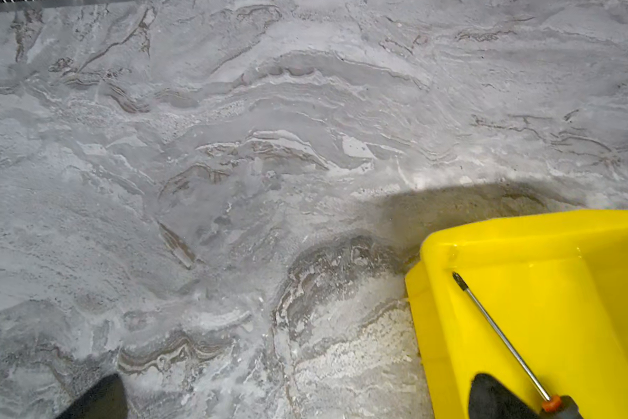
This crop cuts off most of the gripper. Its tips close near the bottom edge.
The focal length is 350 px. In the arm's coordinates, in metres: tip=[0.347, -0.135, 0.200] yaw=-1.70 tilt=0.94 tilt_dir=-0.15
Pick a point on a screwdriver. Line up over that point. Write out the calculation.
Screwdriver: at (560, 411)
Spot straight below the gripper: (292, 396)
Error right in the image ≈ 0.184 m
Error up in the image ≈ -0.011 m
Image right, in the arm's axes = (cos(yaw), sin(yaw)) = (cos(-1.70), sin(-1.70)) = (-0.129, -0.992)
Image up, in the arm's axes = (-sin(yaw), cos(yaw)) = (0.992, -0.129)
Move = error right · image right + error up · image up = 0.184 · (-0.129, -0.992) + (-0.011) · (0.992, -0.129) = (-0.035, -0.181) m
Target = tip + move = (0.347, -0.135) + (-0.035, -0.181) = (0.312, -0.316) m
Distance to move = √((-0.035)² + (-0.181)²) = 0.184 m
Lined up already (within 0.02 m)? 0.184 ≥ 0.02, so no
